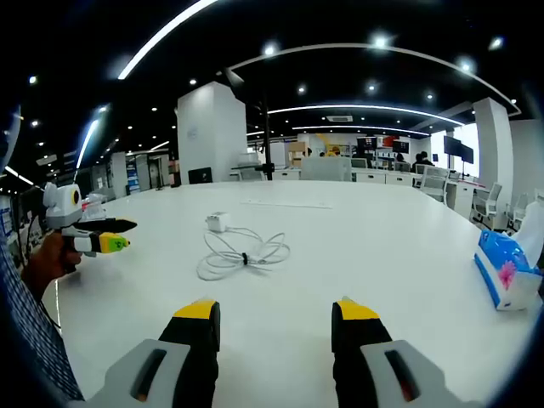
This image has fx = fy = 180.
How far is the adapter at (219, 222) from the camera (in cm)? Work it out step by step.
True size ≈ 4.7 cm
Edges: (206, 222), (229, 222)
Size in pixels = 229 - 206 = 23 px
Distance from the camera = focal length × true size / size in pixels = 180 × 4.7 / 23 = 36.8 cm
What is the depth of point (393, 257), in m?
0.21
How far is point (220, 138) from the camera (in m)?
2.75
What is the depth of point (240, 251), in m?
0.28
